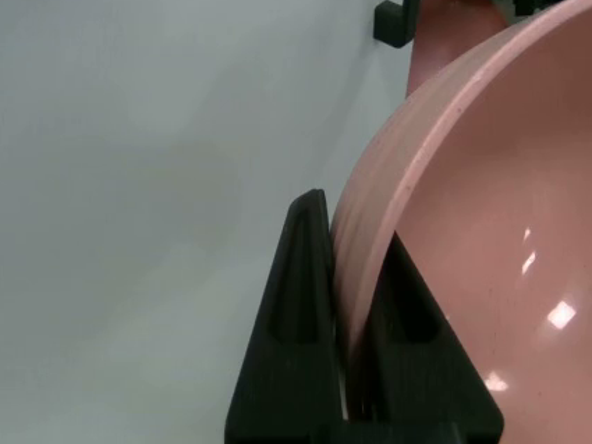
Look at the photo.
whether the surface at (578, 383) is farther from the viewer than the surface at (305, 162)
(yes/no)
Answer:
No.
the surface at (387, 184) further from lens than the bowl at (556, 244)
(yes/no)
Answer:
No.
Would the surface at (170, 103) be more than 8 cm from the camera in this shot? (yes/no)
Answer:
Yes.
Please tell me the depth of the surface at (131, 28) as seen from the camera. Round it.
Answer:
16 cm.
